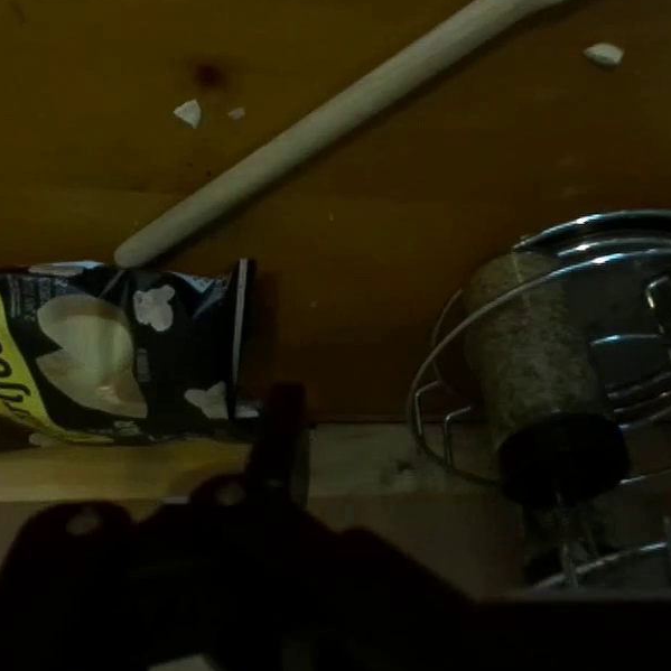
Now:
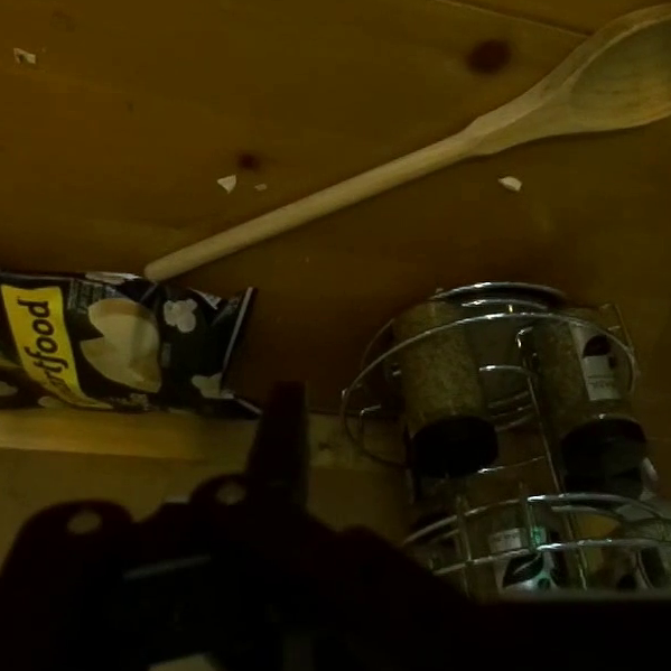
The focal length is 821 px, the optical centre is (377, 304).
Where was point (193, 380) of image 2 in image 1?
[187, 396]
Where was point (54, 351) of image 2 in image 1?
[8, 374]
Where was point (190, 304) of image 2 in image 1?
[166, 292]
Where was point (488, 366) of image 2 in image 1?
[606, 338]
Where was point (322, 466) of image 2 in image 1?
[403, 492]
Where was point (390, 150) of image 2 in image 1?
[409, 25]
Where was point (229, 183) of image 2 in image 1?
[190, 112]
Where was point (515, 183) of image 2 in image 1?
[612, 52]
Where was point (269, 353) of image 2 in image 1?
[313, 351]
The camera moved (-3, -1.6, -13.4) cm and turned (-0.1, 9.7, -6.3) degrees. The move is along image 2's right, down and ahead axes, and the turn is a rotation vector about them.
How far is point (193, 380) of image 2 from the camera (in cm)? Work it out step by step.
Match in image 1: (187, 396)
Lens distortion: small
Corrected for the turn = (187, 396) rotated by (0.1, -9.7, 6.3) degrees = (24, 369)
Shift in x = 24 - 193 = -169 px
Pixels from centre = 24 - 377 = -353 px
Depth = (focal length * move right - pixels from centre * move ahead) / shift = (821 * (-3) - (-353) * (-13.4)) / (-169) = (-2463 - 4730.2) / (-169) = -7193.2 / (-169) = 42.6 cm
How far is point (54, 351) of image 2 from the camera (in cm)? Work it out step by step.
Match in image 1: (8, 374)
Lens distortion: small
Corrected for the turn = (8, 374) rotated by (0.1, -9.7, 6.3) degrees = (-181, 326)
Shift in x = -181 - 54 = -235 px
Pixels from centre = -181 - 377 = -558 px
Depth = (focal length * move right - pixels from centre * move ahead) / shift = (821 * (-3) - (-558) * (-13.4)) / (-235) = (-2463 - 7477.2) / (-235) = -9940.2 / (-235) = 42.3 cm
